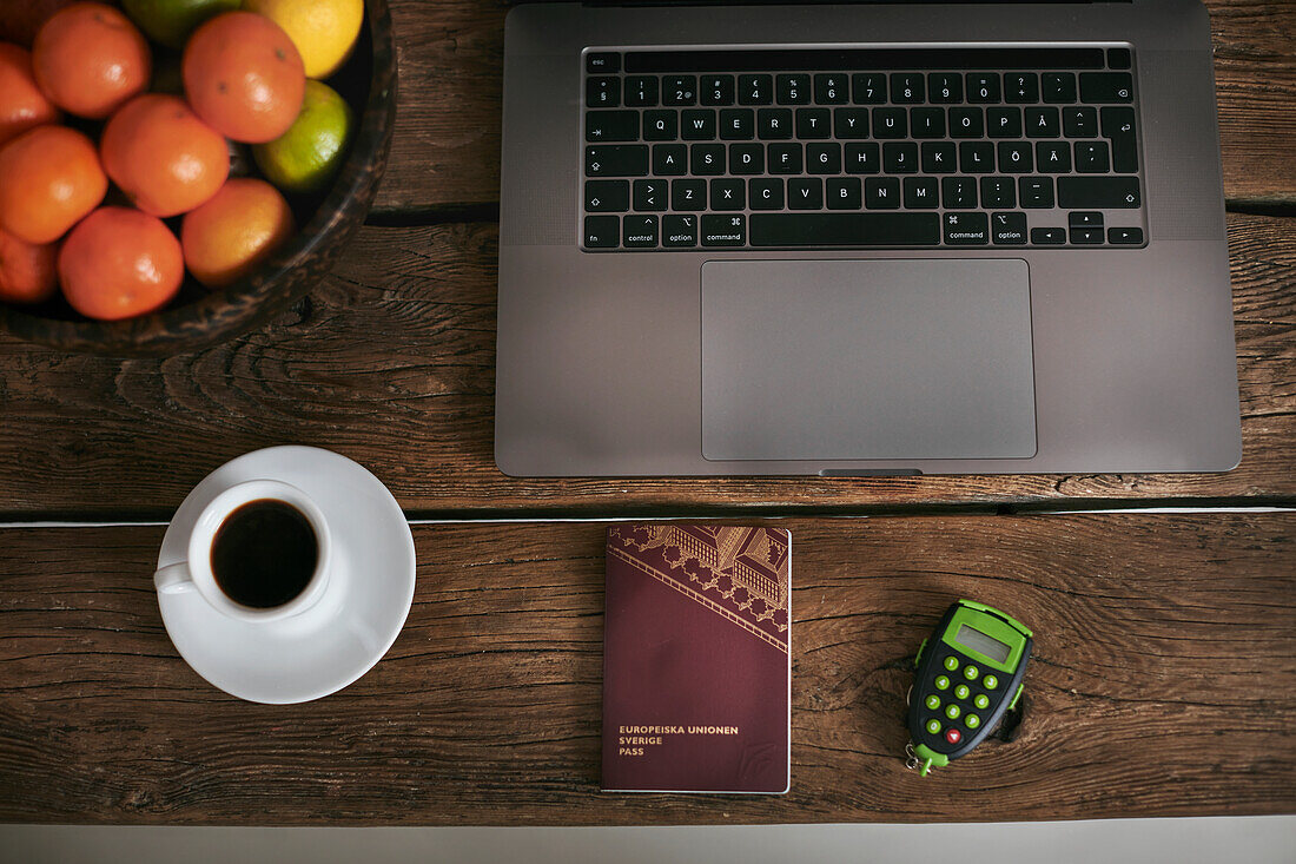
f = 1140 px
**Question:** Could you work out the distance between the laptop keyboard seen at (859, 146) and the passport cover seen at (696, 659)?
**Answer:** 261 mm

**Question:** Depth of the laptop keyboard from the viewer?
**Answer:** 557 mm

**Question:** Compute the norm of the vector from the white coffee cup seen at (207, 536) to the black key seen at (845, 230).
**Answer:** 325 mm

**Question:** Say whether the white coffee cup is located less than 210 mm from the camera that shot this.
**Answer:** No

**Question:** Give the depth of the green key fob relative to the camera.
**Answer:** 528 mm

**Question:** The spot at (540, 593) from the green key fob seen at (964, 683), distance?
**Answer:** 205 mm

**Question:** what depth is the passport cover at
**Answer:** 545 mm

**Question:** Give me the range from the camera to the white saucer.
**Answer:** 526 mm

